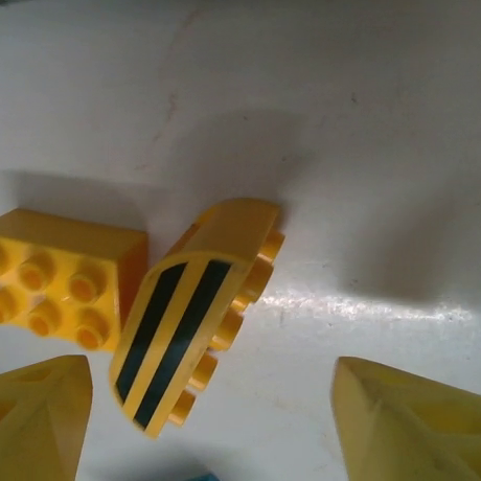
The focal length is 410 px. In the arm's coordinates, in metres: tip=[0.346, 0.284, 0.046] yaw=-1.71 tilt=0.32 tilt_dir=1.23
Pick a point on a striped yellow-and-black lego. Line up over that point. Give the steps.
Striped yellow-and-black lego: pixel (183, 319)
Spot straight below the gripper: (219, 362)
Offset right in the picture ≈ -0.006 m
Offset up in the picture ≈ 0.014 m
Picture right, in the arm's axes = (cos(yaw), sin(yaw)) = (cos(-1.71), sin(-1.71)) = (-0.139, -0.990)
Picture up, in the arm's axes = (-sin(yaw), cos(yaw)) = (0.990, -0.139)
Move = offset right × picture right + offset up × picture up = -0.006 × (-0.139, -0.990) + 0.014 × (0.990, -0.139) = (0.015, 0.004) m
New position = tip + move = (0.346, 0.284) + (0.015, 0.004) = (0.361, 0.288) m
Distance to move = √(0.015² + 0.004²) = 0.016 m
Lined up before moving (within 0.02 m)? 0.016 < 0.02, so yes
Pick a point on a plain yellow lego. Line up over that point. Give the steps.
Plain yellow lego: pixel (58, 277)
Spot straight below the gripper: (219, 362)
Offset right in the picture ≈ -0.049 m
Offset up in the picture ≈ 0.011 m
Picture right, in the arm's axes = (cos(yaw), sin(yaw)) = (cos(-1.71), sin(-1.71)) = (-0.139, -0.990)
Picture up, in the arm's axes = (-sin(yaw), cos(yaw)) = (0.990, -0.139)
Move = offset right × picture right + offset up × picture up = -0.049 × (-0.139, -0.990) + 0.011 × (0.990, -0.139) = (0.018, 0.047) m
New position = tip + move = (0.346, 0.284) + (0.018, 0.047) = (0.364, 0.331) m
Distance to move = √(0.018² + 0.047²) = 0.050 m
Lined up before moving (within 0.02 m)? 0.050 ≥ 0.02, so no
